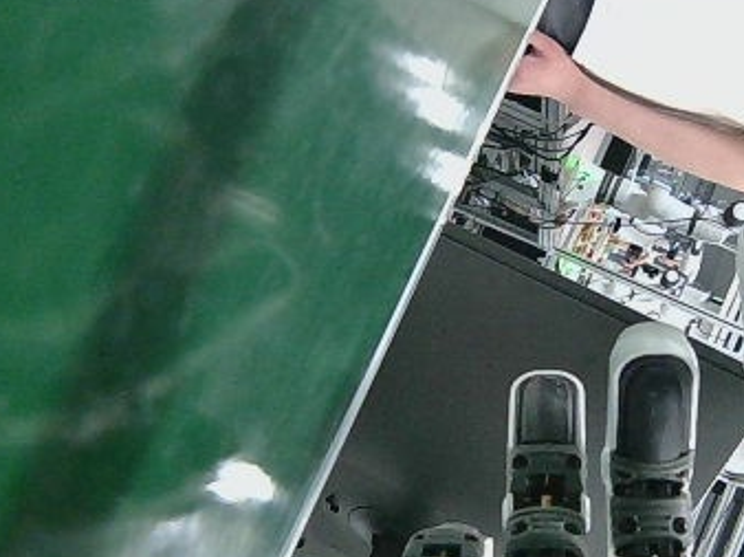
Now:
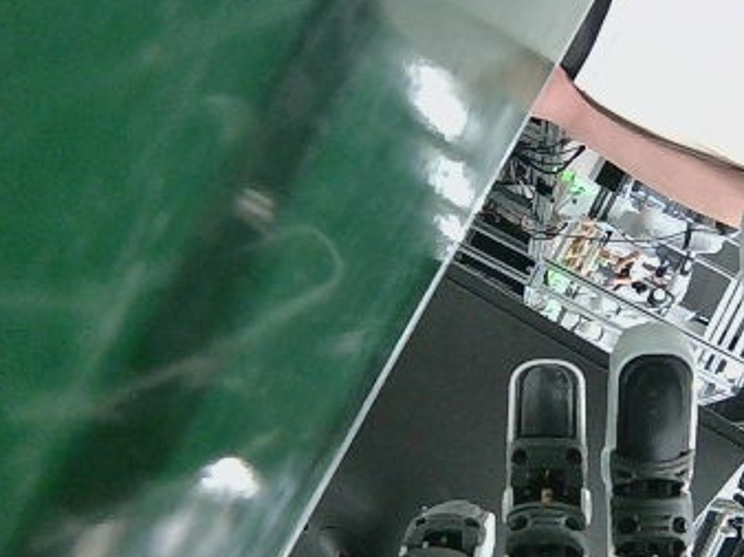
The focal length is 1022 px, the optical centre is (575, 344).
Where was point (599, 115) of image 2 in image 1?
[600, 89]
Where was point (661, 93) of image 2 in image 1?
[659, 60]
